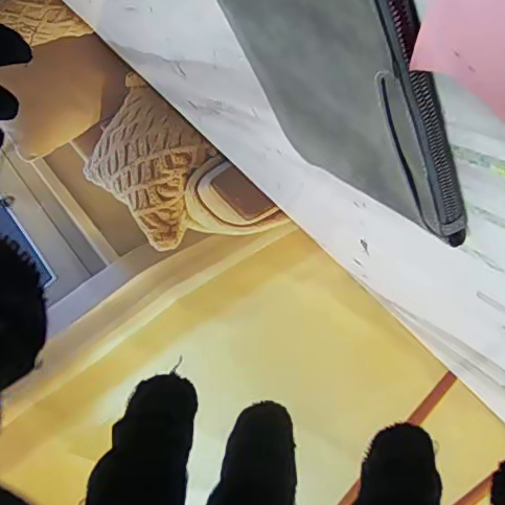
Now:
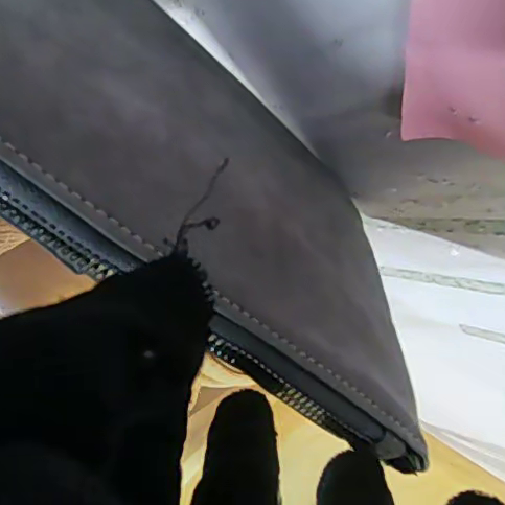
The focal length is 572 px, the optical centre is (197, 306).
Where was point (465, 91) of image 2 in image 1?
[471, 42]
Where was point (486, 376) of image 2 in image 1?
[437, 269]
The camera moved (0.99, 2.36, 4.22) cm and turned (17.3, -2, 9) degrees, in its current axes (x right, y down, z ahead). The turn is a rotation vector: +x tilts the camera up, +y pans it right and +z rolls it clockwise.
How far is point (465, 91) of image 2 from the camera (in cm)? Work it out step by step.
Same point in image 1: (471, 42)
Lens distortion: small
With the camera's turn undone = (471, 42) rotated by (-17.3, 2, -9) degrees = (440, 191)
Disparity in y = 191 − 91 = 100 px
Pixels from centre = 191 − 306 = -115 px
Depth = (focal length × move down − pixels from centre × move ahead) ÷ disparity = (572 × 2.36 − (-115) × 4.22) ÷ 100 = (1349.92 − (-485.3)) ÷ 100 = 1835.22 ÷ 100 = 18.4 cm
